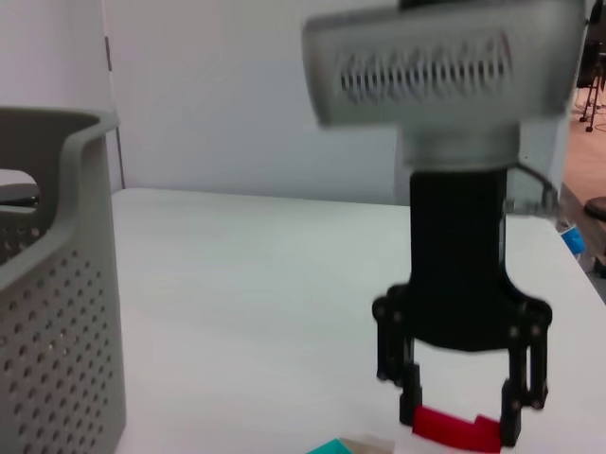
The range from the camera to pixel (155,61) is 30.4 inches.
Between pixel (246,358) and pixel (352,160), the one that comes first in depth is pixel (246,358).
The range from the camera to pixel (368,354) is 17.2 inches.
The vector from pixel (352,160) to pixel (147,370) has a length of 18.1 inches.
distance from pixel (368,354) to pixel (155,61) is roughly 20.5 inches
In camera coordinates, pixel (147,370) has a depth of 16.4 inches.
